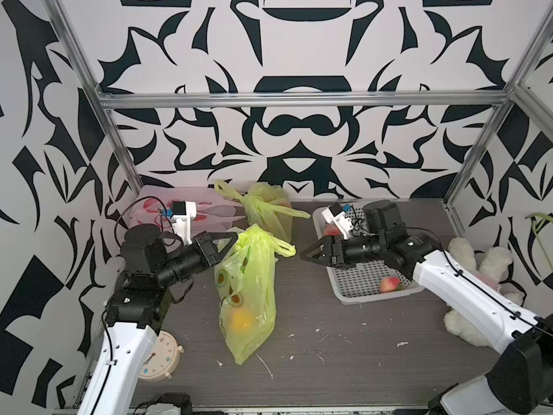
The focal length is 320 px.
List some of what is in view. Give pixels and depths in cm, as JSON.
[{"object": "peach back basket", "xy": [388, 284], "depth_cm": 93.0}, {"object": "beige alarm clock", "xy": [165, 354], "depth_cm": 84.0}, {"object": "aluminium frame bar", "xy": [347, 99], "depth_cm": 94.3}]
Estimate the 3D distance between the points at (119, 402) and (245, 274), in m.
0.322
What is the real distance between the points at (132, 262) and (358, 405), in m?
0.629
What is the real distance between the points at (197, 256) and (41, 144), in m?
0.499
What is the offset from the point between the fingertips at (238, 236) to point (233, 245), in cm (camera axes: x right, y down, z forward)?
-0.9, 1.9, -1.3
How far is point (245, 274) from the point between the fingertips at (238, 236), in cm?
8.2
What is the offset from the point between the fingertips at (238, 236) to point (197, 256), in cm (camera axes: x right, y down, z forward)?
-6.6, 3.7, -7.7
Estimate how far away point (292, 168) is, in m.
1.166
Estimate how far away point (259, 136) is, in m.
1.062
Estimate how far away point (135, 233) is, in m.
0.527
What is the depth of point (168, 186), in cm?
120.2
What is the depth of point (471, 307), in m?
0.488
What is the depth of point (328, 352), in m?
0.875
